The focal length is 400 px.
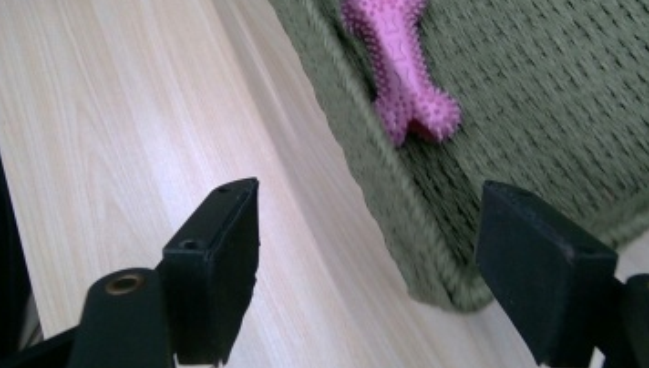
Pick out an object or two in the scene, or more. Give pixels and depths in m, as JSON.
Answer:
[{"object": "pink spiky bone toy", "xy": [400, 57], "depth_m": 0.242}]

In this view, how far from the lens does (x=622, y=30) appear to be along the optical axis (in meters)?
0.26

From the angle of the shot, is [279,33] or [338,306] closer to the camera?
[338,306]

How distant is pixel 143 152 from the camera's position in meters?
0.29

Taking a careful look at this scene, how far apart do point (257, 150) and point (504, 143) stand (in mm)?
162

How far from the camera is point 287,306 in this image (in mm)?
248

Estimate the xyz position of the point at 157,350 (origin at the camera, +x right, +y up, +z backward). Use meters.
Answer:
(-0.022, -0.022, -0.053)

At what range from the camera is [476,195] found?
0.24m

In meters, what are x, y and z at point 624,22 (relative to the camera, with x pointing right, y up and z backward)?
(0.200, 0.108, -0.257)

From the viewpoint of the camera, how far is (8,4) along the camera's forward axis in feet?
1.12

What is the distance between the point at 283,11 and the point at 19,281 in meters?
0.32

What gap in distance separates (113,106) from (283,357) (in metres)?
0.22

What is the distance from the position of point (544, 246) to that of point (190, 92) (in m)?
0.28

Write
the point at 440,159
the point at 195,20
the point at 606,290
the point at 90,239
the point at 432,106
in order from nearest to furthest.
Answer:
the point at 606,290, the point at 432,106, the point at 440,159, the point at 90,239, the point at 195,20

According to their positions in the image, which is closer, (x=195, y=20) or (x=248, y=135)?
(x=248, y=135)

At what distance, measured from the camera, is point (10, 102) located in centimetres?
31.6

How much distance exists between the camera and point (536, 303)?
7.6cm

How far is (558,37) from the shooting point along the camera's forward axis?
10.28 inches
